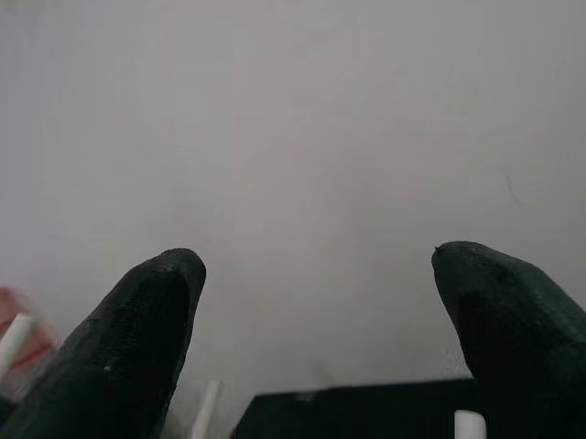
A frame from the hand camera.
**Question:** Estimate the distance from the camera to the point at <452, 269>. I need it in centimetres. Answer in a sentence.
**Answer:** Relative to the camera, the point at <452, 269> sits at a depth of 9.2 centimetres.

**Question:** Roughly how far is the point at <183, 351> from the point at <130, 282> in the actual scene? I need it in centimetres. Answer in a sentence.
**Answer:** The distance separating the point at <183, 351> and the point at <130, 282> is roughly 2.0 centimetres.

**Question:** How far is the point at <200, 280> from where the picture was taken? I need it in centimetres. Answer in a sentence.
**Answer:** Along the camera's viewing axis, the point at <200, 280> is 10.0 centimetres out.

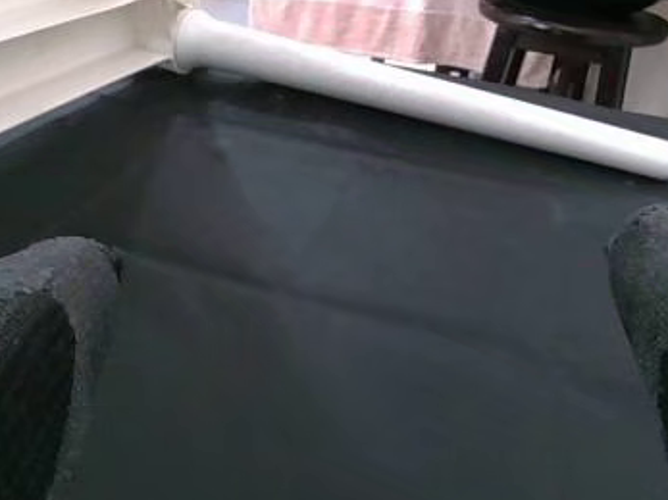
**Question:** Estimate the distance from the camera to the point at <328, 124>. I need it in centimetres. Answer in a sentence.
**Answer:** Relative to the camera, the point at <328, 124> sits at a depth of 55.6 centimetres.

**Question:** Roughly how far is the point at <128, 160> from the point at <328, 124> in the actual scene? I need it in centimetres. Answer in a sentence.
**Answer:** The distance separating the point at <128, 160> and the point at <328, 124> is roughly 15.6 centimetres.

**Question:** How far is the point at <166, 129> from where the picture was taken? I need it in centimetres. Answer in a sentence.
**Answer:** Along the camera's viewing axis, the point at <166, 129> is 50.8 centimetres out.

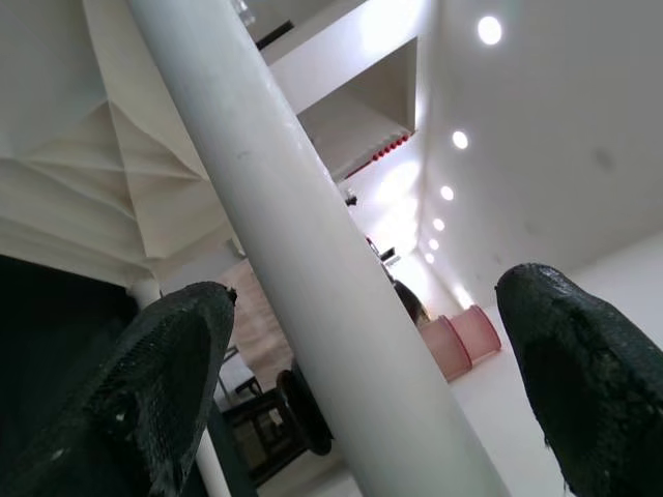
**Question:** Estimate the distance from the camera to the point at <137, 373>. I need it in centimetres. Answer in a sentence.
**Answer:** Relative to the camera, the point at <137, 373> sits at a depth of 6.4 centimetres.

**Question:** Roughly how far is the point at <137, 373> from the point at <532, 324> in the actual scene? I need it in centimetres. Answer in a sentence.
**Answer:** The distance separating the point at <137, 373> and the point at <532, 324> is roughly 7.3 centimetres.

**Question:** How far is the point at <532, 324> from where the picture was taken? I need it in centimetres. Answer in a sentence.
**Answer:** Along the camera's viewing axis, the point at <532, 324> is 8.3 centimetres out.

